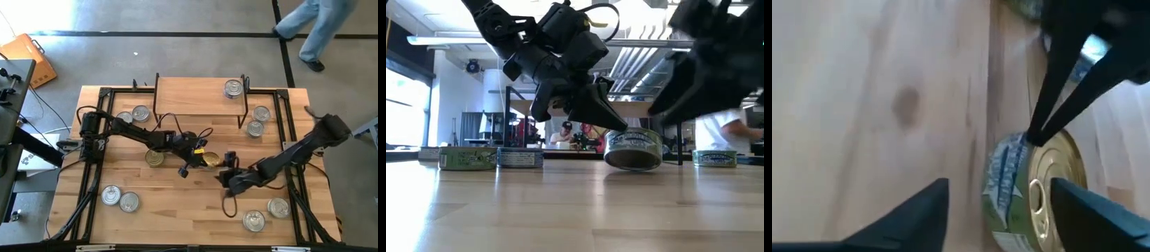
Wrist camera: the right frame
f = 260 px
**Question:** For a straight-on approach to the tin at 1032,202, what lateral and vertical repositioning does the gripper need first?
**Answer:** 1.8 cm right; 2.1 cm down.

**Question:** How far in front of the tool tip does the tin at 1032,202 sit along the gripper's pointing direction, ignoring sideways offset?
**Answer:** Approx. 2.1 cm.

